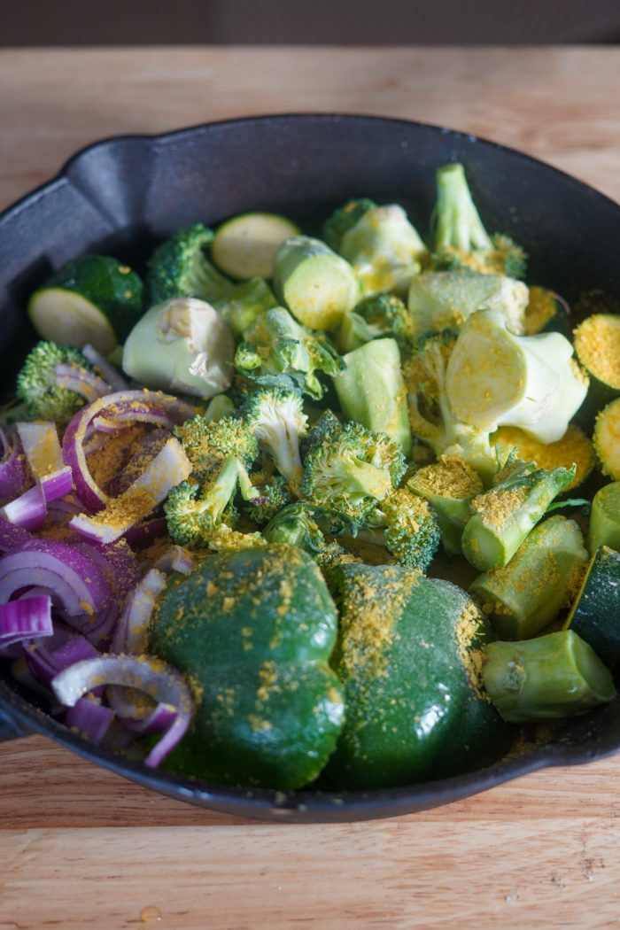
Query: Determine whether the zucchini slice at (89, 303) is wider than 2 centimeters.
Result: yes
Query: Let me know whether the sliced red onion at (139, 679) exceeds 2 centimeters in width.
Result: yes
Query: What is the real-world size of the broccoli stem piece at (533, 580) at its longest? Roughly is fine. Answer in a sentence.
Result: I make the broccoli stem piece at (533, 580) about 5 centimeters.
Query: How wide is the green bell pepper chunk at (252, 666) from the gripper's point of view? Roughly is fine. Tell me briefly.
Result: Around 8 centimeters across.
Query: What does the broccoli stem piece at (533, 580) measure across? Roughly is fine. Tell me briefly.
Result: Maybe 3 centimeters.
